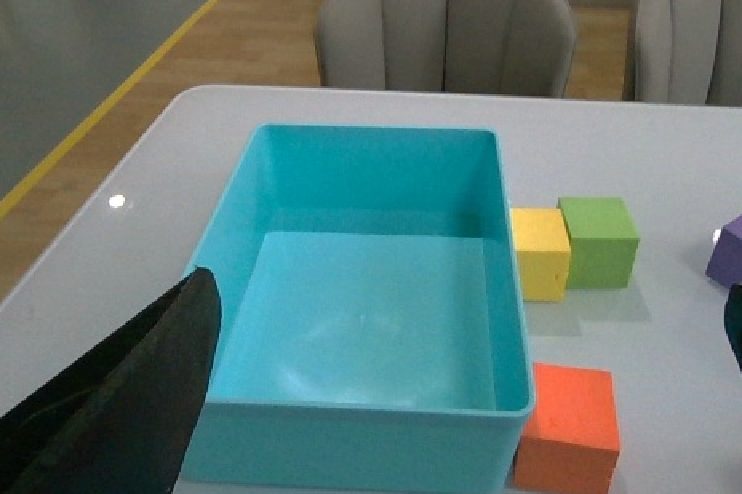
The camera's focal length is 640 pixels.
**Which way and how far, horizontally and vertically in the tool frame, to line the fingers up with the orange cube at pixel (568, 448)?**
91 mm to the right, then 289 mm down

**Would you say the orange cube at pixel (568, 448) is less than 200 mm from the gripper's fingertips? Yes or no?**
no

